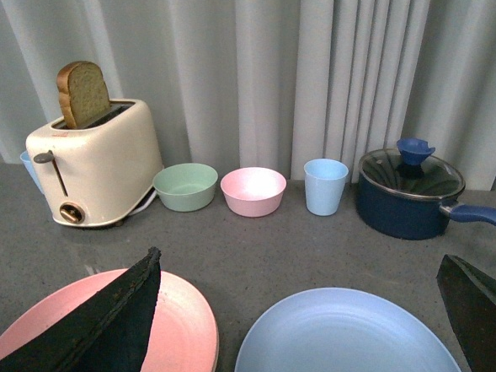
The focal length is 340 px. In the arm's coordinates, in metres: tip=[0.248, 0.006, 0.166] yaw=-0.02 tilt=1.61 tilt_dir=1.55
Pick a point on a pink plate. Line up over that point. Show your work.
Pink plate: pixel (180, 320)
Where the gripper would land: below the image
Error right in the image: about -0.120 m
Error up in the image: about 0.198 m
Image right, in the arm's axes = (cos(yaw), sin(yaw)) = (cos(-0.02), sin(-0.02)) = (1.000, -0.020)
Image up, in the arm's axes = (-sin(yaw), cos(yaw)) = (0.020, 1.000)
Move = error right * image right + error up * image up = -0.120 * (1.000, -0.020) + 0.198 * (0.020, 1.000) = (-0.116, 0.200) m
Goal = tip + move = (0.248, 0.006) + (-0.116, 0.200) = (0.132, 0.206) m
Length of the move = sqrt((-0.116)^2 + 0.200^2) = 0.231 m
Lined up before moving (within 0.02 m)? 0.231 >= 0.02, so no
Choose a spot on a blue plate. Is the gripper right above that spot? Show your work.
Blue plate: pixel (349, 346)
Where the gripper would land: below the image
Error right in the image: about 0.076 m
Error up in the image: about 0.172 m
Image right, in the arm's axes = (cos(yaw), sin(yaw)) = (cos(-0.02), sin(-0.02)) = (1.000, -0.020)
Image up, in the arm's axes = (-sin(yaw), cos(yaw)) = (0.020, 1.000)
Move = error right * image right + error up * image up = 0.076 * (1.000, -0.020) + 0.172 * (0.020, 1.000) = (0.079, 0.170) m
Goal = tip + move = (0.248, 0.006) + (0.079, 0.170) = (0.327, 0.176) m
Length of the move = sqrt(0.079^2 + 0.170^2) = 0.187 m
Lined up (within 0.02 m)? 0.187 >= 0.02, so no
